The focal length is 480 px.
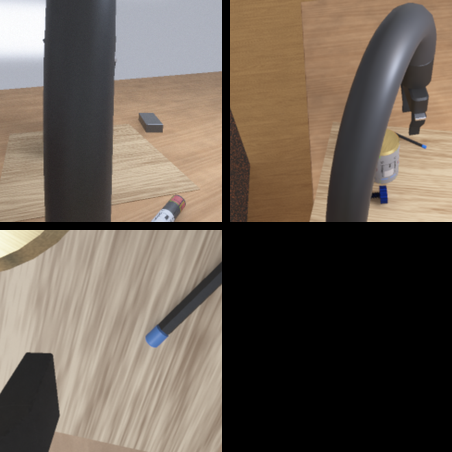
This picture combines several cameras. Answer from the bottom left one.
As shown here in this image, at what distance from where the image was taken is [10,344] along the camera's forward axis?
0.801ft

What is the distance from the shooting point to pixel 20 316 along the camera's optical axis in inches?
9.28

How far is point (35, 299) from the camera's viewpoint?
0.756 ft

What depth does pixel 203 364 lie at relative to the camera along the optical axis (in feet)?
0.80

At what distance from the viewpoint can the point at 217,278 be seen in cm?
21.1

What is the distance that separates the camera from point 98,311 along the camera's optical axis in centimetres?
23.2

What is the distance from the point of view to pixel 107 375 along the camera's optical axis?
0.25 m

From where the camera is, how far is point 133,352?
0.794 ft

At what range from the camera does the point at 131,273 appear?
0.22m

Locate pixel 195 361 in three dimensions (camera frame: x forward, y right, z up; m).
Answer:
(0.242, 0.044, -0.010)
